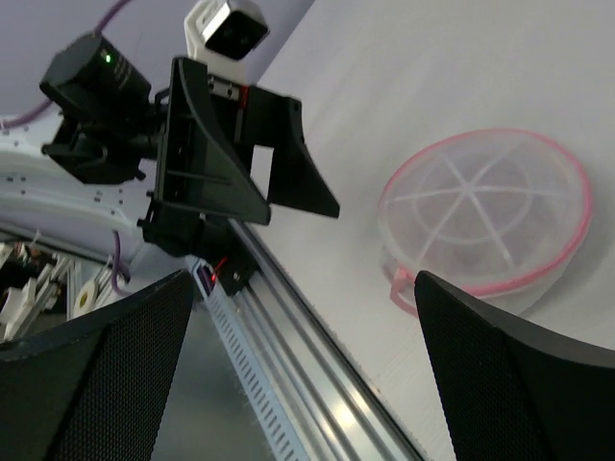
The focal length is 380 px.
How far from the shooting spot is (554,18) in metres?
0.39

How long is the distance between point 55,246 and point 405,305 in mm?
700

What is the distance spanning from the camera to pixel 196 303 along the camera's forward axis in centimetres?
63.0

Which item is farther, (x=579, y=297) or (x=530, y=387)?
(x=579, y=297)

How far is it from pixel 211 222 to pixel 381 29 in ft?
1.33

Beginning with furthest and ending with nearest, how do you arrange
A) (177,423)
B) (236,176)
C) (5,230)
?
1. (5,230)
2. (177,423)
3. (236,176)

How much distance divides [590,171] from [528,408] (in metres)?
0.32

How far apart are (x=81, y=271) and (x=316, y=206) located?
1.04 m

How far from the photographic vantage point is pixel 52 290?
4.088 feet

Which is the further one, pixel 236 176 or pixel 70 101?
pixel 70 101

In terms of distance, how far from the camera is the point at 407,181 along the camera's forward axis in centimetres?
33.3

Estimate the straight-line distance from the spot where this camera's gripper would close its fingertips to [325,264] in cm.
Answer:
32.4

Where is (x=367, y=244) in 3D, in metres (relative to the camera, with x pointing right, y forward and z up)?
(0.068, 0.440, -0.017)

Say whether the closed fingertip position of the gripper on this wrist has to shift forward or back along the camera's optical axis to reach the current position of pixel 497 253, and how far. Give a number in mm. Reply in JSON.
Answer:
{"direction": "forward", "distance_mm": 114}

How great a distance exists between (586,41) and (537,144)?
0.16 meters

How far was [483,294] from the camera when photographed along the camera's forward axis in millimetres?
267

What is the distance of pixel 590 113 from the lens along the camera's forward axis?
12.94 inches

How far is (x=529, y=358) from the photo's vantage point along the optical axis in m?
0.07

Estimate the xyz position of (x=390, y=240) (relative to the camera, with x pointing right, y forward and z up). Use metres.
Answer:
(0.068, 0.314, -0.009)

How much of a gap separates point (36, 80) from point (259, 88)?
0.56m

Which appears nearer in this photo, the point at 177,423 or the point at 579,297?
the point at 579,297

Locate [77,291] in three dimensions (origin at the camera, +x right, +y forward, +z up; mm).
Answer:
(-652, 1050, -173)

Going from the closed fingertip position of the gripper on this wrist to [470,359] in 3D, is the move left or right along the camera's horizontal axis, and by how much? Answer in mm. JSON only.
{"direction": "right", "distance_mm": 45}

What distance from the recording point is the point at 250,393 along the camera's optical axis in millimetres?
470

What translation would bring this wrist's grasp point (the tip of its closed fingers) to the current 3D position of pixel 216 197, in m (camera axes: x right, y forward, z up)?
(-0.058, 0.101, 0.040)

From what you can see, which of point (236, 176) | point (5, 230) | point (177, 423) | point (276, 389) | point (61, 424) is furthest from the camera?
point (5, 230)

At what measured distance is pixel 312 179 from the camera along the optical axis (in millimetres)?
324
